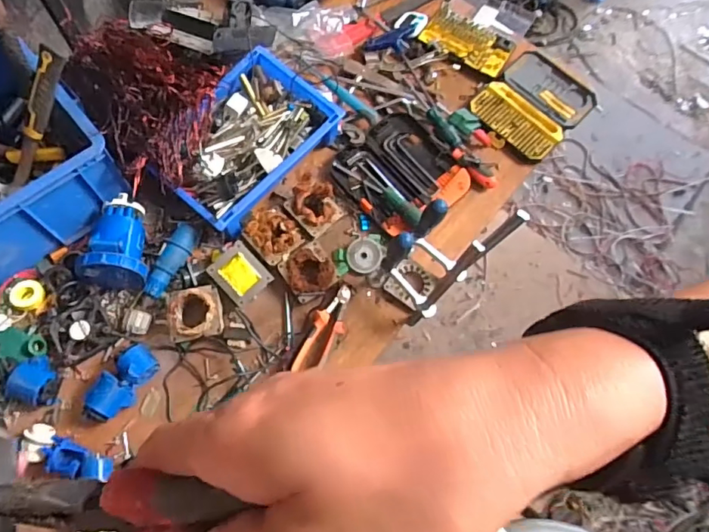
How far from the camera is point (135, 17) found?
0.859 metres

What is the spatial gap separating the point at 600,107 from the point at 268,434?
2.180m

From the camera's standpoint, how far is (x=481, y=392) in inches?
5.30

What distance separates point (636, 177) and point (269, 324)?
5.473 ft

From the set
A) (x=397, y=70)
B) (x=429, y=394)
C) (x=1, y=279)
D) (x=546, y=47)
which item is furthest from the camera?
(x=546, y=47)

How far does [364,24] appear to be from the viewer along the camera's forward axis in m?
1.047

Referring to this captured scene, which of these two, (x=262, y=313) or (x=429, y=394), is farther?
(x=262, y=313)

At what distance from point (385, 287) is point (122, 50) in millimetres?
580

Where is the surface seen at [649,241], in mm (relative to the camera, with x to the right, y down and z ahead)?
(1054, -93, 1834)

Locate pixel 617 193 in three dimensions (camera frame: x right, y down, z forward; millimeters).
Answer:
(979, -273, 1891)

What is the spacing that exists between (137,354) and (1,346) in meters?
0.210

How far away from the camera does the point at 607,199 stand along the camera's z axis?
1880 mm

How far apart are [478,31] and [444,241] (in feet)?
1.647

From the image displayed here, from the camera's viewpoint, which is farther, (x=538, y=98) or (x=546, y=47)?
(x=546, y=47)

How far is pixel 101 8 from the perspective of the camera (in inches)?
49.35

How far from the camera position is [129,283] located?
833mm

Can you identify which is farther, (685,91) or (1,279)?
(685,91)

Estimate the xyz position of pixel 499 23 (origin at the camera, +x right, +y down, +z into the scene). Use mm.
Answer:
(326, -548, 1105)

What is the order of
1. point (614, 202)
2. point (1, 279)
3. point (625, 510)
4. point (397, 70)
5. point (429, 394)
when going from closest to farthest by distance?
point (429, 394), point (1, 279), point (397, 70), point (625, 510), point (614, 202)

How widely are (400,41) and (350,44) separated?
11.1cm

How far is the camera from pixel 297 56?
96.8 centimetres

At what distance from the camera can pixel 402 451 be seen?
128mm

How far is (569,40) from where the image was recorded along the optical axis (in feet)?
7.125
